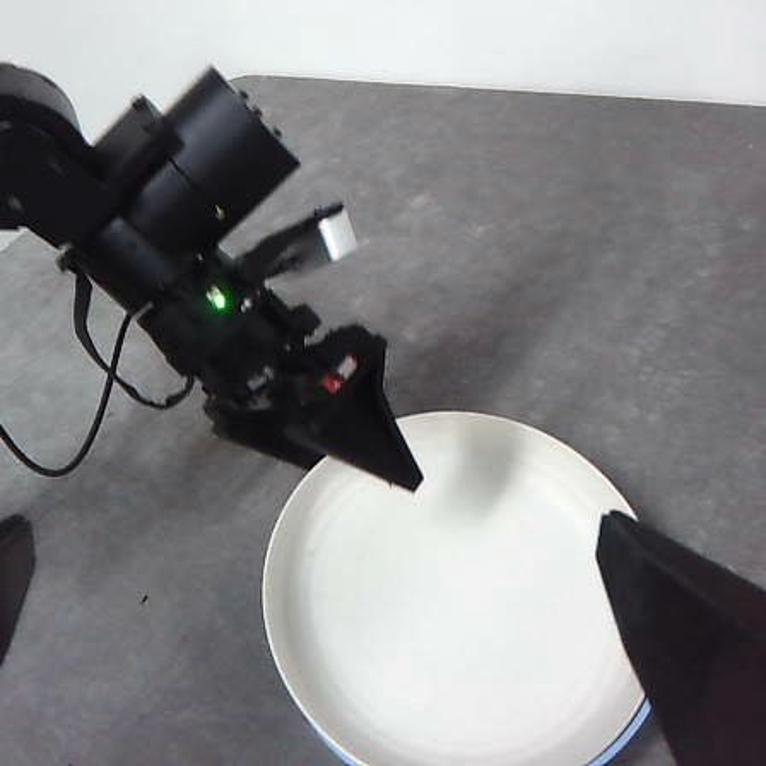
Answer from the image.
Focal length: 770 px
Prompt: From the hand camera, give the white plate seen at <453, 612>'s vertical offset from the gripper centerline.
Response: Nudge it 211mm down.

Prompt: Sideways, where's the white plate seen at <453, 612> compared to the fingertips?
Response: It's 75mm right.

Prompt: Camera distance of the white plate seen at <453, 612>?
Response: The camera is 419mm from the white plate seen at <453, 612>.

